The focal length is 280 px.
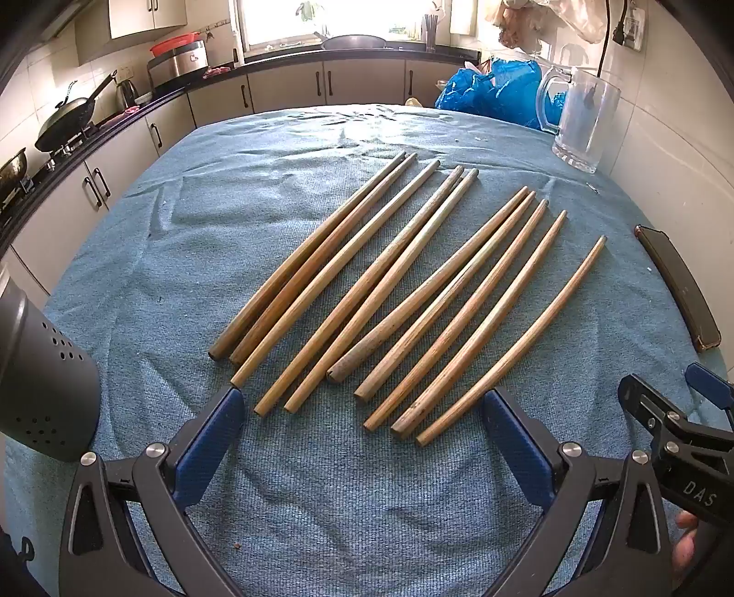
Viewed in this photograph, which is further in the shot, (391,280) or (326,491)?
(391,280)

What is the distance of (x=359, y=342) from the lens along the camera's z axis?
0.407 feet

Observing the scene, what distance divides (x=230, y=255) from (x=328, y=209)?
0.075m

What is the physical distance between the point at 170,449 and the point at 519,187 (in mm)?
303

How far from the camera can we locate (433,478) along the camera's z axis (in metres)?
0.093

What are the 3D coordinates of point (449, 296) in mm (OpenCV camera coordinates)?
(43, -6, 139)

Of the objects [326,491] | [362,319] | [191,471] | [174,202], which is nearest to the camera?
[191,471]

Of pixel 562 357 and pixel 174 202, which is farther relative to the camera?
pixel 174 202

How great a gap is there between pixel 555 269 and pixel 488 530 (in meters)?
0.161

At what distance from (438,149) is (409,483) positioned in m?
0.292

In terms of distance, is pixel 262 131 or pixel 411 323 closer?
pixel 411 323

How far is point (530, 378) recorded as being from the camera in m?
0.116

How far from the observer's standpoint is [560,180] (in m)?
0.242

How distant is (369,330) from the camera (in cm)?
13.3

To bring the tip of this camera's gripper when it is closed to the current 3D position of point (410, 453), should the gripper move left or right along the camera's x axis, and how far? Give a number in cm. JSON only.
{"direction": "right", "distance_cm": 1.8}

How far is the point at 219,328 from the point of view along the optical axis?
0.131 metres

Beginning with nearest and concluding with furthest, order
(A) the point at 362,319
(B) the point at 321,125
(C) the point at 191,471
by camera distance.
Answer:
(C) the point at 191,471 < (A) the point at 362,319 < (B) the point at 321,125

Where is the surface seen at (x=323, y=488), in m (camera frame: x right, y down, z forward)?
(-0.016, 0.069, 0.091)

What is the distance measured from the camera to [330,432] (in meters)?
0.104

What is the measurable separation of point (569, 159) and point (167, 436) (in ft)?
1.674

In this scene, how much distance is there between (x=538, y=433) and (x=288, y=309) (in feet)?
0.386

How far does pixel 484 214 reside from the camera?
0.623 feet

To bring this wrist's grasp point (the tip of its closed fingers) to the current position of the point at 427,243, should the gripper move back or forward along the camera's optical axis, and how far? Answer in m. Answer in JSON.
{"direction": "forward", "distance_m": 0.036}

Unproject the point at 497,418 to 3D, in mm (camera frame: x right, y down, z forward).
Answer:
(51, 42, 93)

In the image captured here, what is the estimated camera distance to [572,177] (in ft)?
0.833

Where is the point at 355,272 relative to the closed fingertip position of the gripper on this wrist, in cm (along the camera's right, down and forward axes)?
(-0.5, -5.4, 2.3)

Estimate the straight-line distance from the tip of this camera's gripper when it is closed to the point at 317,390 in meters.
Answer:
0.025
